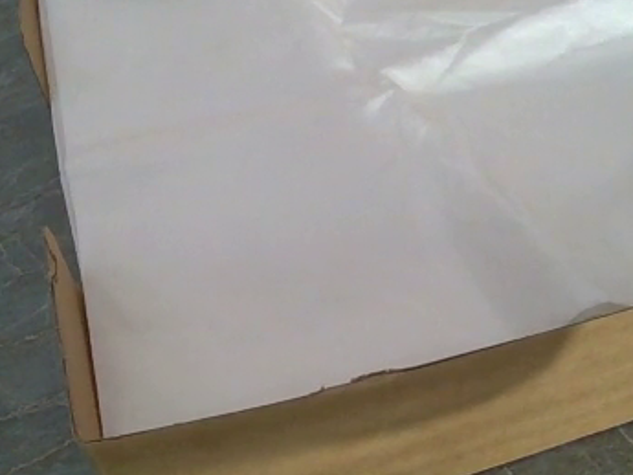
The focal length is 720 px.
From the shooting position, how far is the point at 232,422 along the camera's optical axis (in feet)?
0.397

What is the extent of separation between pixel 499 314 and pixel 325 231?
46 millimetres

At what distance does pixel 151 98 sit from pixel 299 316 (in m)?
0.098

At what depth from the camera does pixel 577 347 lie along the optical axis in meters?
0.139

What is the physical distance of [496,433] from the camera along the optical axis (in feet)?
0.511

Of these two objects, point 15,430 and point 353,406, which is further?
point 15,430

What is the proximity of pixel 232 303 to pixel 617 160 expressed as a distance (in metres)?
0.106

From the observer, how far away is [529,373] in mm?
140

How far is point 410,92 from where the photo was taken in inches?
8.35

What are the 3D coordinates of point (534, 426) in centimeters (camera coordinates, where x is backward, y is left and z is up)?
(-15.9, -4.9, -4.2)

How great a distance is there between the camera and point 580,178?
18.2 cm

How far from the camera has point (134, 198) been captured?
18.4cm

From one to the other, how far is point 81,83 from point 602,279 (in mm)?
162

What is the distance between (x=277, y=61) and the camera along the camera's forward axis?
0.745 ft

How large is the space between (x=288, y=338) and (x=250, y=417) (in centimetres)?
2.9

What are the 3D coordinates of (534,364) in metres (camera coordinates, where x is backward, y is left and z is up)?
(-0.138, -0.042, -0.025)

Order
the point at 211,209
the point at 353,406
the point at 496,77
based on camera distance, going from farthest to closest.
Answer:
the point at 496,77 → the point at 211,209 → the point at 353,406

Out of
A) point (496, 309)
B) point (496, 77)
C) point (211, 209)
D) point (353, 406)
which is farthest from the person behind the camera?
point (496, 77)

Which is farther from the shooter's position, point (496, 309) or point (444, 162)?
point (444, 162)

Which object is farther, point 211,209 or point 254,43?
point 254,43

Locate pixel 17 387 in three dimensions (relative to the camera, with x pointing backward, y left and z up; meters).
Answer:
(-0.194, 0.082, -0.041)

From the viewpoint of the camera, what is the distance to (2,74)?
0.314 m

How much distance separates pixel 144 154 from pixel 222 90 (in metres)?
0.035
